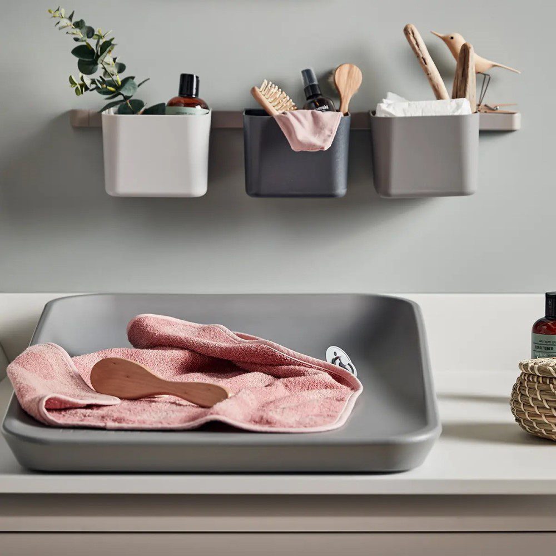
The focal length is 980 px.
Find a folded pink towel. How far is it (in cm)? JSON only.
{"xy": [188, 356], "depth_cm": 126.6}
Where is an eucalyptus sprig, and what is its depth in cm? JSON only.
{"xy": [102, 64], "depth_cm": 132.3}
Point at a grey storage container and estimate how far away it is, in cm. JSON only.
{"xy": [425, 155], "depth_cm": 131.7}
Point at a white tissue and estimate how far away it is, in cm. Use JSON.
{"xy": [421, 107], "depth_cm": 131.2}
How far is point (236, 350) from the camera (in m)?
1.249
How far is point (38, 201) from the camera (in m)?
1.434
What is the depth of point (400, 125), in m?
1.312
